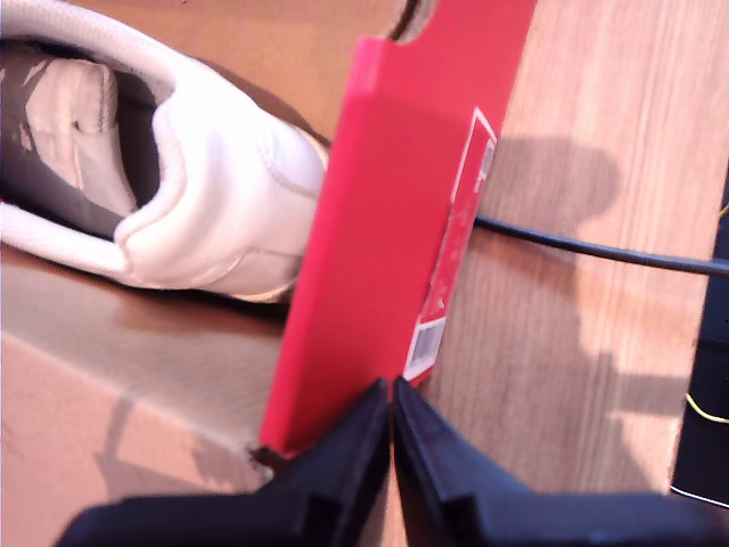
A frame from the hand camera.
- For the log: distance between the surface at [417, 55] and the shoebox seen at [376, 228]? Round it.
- about 3 cm
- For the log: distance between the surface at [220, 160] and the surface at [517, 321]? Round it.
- about 12 cm
